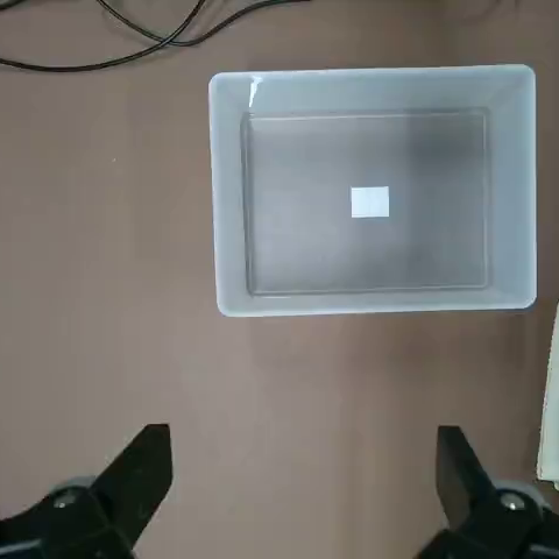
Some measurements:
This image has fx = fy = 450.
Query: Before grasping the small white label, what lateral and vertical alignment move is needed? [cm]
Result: right 5.1, up 10.0
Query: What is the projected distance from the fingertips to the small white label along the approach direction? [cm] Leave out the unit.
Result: 41.2
